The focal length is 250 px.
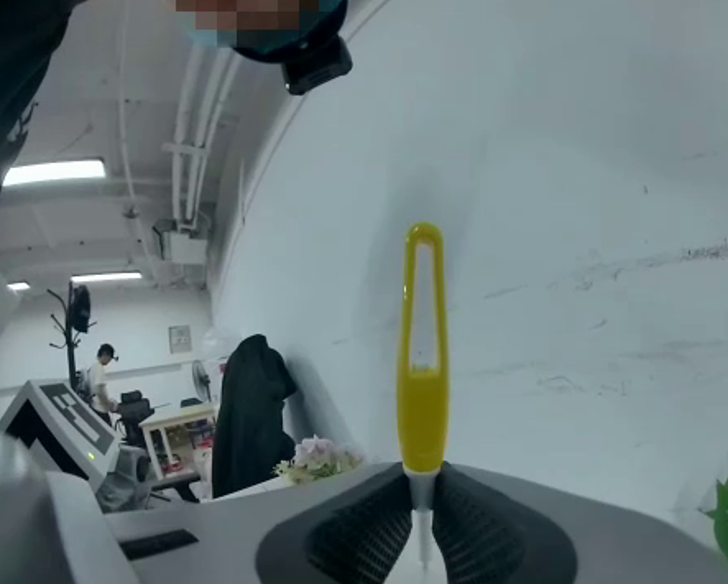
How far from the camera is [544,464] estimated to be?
233mm

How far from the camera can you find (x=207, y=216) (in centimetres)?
362.4

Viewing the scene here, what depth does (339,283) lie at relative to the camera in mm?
698

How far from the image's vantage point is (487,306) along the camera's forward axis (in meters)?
0.340

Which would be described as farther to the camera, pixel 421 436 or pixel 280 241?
pixel 280 241

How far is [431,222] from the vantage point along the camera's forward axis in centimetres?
44.0

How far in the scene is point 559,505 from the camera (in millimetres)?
40

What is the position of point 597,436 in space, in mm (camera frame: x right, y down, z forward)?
(283, 172, 185)

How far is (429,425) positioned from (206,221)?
4.428 meters

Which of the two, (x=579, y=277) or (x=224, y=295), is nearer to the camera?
(x=579, y=277)

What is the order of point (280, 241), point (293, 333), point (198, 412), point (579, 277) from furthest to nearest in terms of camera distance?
point (198, 412)
point (280, 241)
point (293, 333)
point (579, 277)

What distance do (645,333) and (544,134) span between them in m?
0.299

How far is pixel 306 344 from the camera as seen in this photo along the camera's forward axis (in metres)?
0.890

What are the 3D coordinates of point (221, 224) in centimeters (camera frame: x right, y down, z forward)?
(-200.1, -96.8, 341.2)

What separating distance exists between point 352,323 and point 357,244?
19.8 centimetres

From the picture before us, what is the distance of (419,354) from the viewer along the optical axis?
0.448 m

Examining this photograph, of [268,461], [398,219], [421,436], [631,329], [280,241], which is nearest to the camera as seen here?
[421,436]

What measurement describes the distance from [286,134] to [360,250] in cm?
103.3

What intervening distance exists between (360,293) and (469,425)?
386mm

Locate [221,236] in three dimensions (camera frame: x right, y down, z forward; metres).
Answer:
(-2.012, -0.816, 3.445)

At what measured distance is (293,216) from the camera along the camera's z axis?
1031 millimetres

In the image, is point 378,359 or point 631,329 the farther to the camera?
point 378,359

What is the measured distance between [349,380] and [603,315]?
0.597 m
